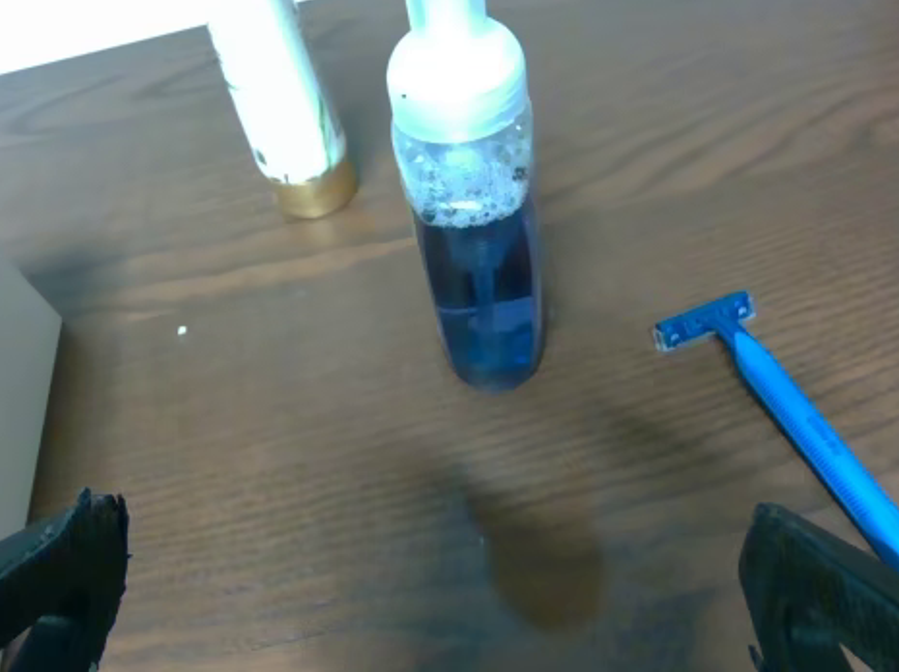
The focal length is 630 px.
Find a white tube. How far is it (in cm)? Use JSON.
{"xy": [279, 93], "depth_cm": 29.6}
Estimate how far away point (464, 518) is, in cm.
22.4
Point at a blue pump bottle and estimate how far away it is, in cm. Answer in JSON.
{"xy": [476, 228], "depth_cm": 19.2}
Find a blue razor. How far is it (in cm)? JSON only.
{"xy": [807, 429], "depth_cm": 21.2}
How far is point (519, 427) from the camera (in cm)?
24.4
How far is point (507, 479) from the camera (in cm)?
23.1
